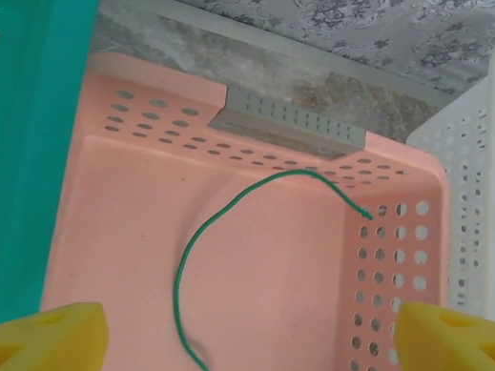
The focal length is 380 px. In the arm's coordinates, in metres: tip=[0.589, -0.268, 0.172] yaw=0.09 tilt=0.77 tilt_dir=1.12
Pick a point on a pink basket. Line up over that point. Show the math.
Pink basket: at (127, 240)
Spot straight below the gripper: (143, 285)
Gap right in the picture ≈ -0.011 m
Gap up in the picture ≈ 0.026 m
Picture right, in the arm's axes = (cos(yaw), sin(yaw)) = (cos(0.09), sin(0.09)) = (0.996, 0.090)
Picture up, in the arm's axes = (-sin(yaw), cos(yaw)) = (-0.090, 0.996)
Move = gap right × picture right + gap up × picture up = -0.011 × (0.996, 0.090) + 0.026 × (-0.090, 0.996) = (-0.013, 0.025) m
New position = tip + move = (0.589, -0.268) + (-0.013, 0.025) = (0.576, -0.243) m
Length of the move = √((-0.013)² + 0.025²) = 0.028 m
Lined up already (within 0.02 m)? 0.028 ≥ 0.02, so no
